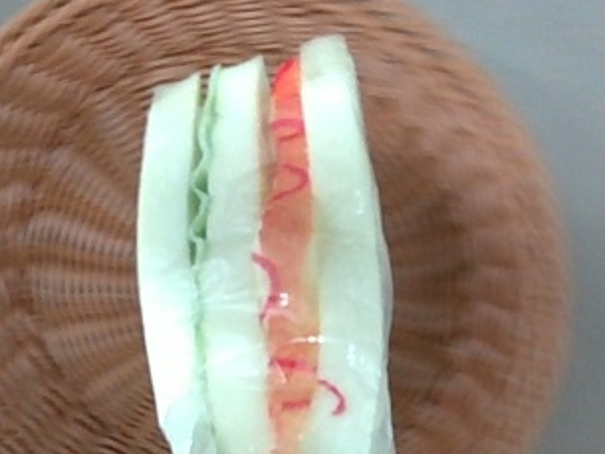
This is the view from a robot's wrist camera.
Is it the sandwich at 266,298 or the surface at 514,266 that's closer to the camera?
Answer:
the sandwich at 266,298
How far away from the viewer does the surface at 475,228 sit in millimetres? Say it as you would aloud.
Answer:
three hundred forty-four millimetres
